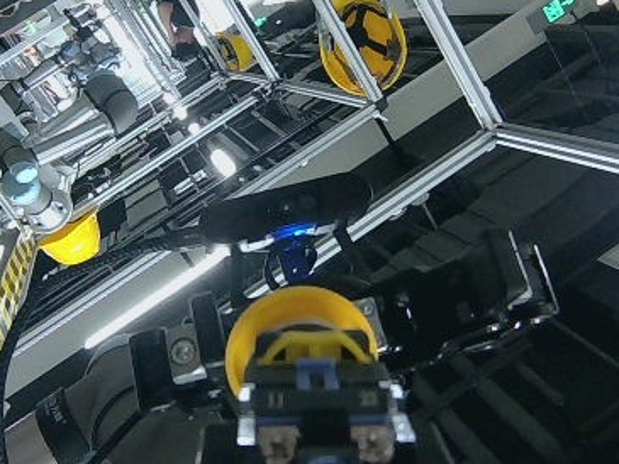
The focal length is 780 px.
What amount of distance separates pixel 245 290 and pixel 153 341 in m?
0.10

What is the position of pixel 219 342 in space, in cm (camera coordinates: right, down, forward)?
(-4.8, 6.0, 42.4)

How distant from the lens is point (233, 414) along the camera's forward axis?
0.29 metres

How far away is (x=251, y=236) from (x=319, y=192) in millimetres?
40

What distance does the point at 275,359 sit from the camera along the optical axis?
182mm

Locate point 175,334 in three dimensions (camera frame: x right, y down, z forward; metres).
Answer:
(-0.079, 0.060, 0.462)

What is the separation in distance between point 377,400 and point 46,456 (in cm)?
39.4

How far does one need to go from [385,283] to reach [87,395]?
0.812 feet

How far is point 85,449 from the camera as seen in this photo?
49.3 centimetres

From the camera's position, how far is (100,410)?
48.8 cm

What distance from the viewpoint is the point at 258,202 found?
0.38m

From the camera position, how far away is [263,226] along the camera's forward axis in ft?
1.23

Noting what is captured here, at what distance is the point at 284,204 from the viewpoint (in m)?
0.38

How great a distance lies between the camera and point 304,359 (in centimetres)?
16.8

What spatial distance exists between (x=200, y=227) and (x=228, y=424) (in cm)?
25.1

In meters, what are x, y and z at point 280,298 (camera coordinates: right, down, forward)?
(-0.008, 0.018, 0.215)

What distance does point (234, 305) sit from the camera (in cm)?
39.1
